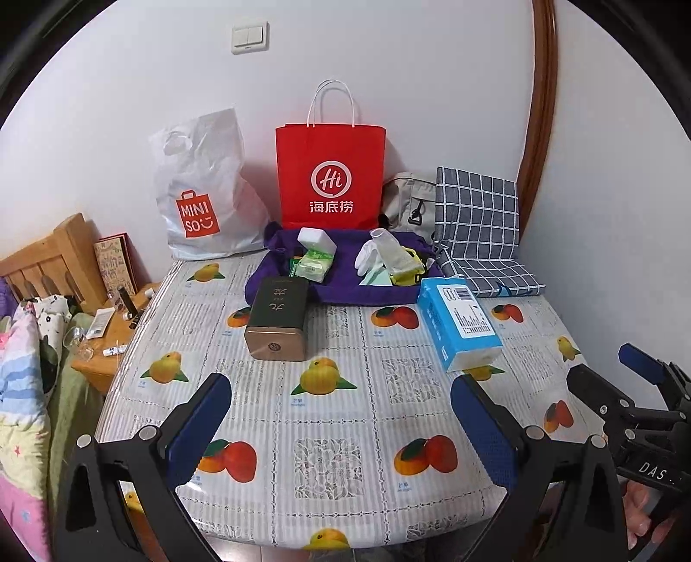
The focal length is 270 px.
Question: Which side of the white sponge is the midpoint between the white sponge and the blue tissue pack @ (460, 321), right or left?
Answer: right

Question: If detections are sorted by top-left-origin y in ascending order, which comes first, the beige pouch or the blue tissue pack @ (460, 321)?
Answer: the beige pouch

